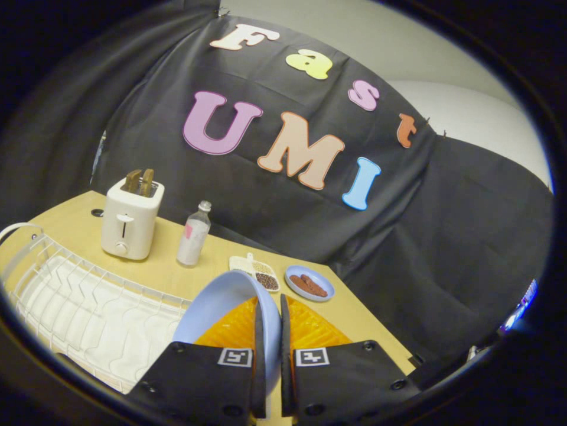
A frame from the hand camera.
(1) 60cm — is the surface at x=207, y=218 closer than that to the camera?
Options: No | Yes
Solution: Yes
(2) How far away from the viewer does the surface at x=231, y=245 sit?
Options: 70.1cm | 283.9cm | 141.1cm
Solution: 70.1cm
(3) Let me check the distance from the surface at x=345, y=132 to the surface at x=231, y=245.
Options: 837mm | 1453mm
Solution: 837mm
